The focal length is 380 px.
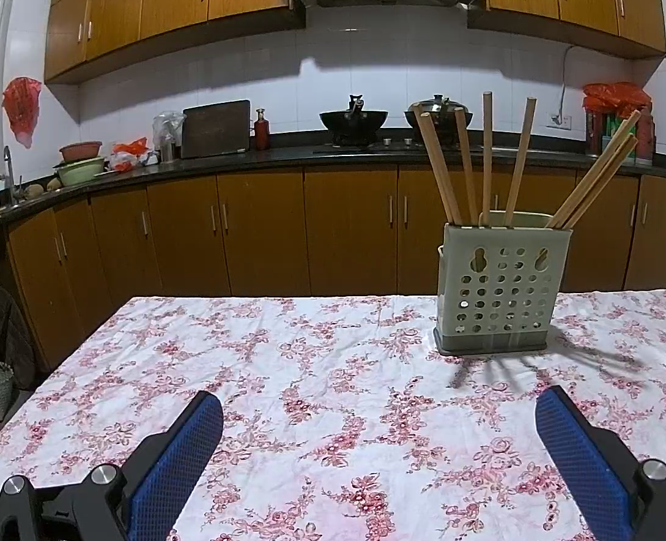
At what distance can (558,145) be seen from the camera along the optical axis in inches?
72.09

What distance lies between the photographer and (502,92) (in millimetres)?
1777

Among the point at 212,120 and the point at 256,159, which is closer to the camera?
the point at 256,159

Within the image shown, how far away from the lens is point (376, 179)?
1477 mm

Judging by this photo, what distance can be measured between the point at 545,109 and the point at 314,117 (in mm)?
1317

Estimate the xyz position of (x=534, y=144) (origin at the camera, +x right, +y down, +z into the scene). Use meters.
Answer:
(1.127, -0.736, 1.852)

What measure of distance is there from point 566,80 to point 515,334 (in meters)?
2.103

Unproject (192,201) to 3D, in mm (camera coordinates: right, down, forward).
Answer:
(-629, -305, 1581)

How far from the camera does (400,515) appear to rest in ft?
0.688

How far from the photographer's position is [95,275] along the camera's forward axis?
5.508 ft

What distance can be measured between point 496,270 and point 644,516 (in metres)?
0.323

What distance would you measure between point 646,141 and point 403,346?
2148mm

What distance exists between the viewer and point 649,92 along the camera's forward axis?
1.454 metres

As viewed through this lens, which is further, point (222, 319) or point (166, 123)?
point (166, 123)

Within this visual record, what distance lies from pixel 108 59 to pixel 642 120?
10.101 feet

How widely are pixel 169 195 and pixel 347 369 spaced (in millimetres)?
1493

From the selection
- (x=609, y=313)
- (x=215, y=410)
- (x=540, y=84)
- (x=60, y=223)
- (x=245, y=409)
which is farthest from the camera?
(x=540, y=84)

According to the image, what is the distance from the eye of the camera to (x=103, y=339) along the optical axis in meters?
0.443

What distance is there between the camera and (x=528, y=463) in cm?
23.2

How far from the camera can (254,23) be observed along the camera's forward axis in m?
1.619

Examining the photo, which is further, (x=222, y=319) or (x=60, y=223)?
(x=60, y=223)

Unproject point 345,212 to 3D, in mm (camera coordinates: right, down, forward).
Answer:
(48, -237, 1538)

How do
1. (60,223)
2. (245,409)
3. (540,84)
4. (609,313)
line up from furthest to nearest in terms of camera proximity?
(540,84)
(60,223)
(609,313)
(245,409)
